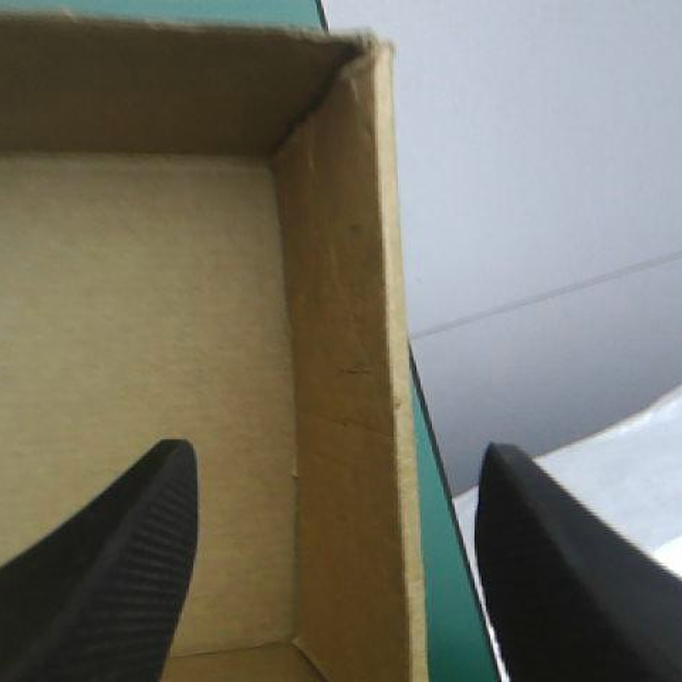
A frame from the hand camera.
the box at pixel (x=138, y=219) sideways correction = left: 6.4 cm
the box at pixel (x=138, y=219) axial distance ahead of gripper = 12.0 cm
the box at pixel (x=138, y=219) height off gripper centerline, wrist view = up: 2.0 cm
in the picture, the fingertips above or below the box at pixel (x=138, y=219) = below
